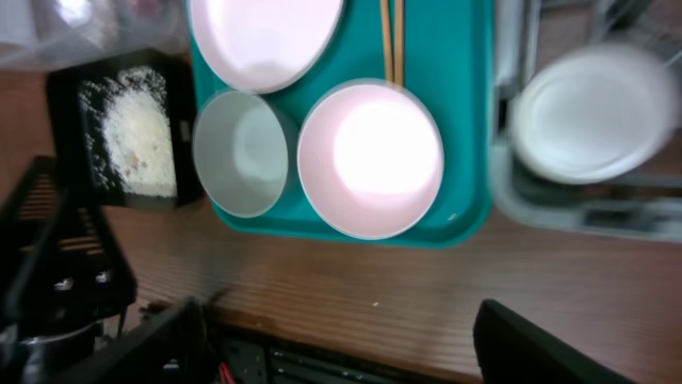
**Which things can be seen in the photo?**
Tray, bowl, cup, plate, sticks, dish rack, black container, gripper

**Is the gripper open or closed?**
Open

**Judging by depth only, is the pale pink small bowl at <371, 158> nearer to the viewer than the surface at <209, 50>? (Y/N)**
Y.

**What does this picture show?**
A robot gripper is over a wooden surface with a teal tray holding pale dishes and a pair of thin sticks, between a black container of white grains and a grey rack with a white dish.

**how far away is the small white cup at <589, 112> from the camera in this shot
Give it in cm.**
14.8 cm, roughly.

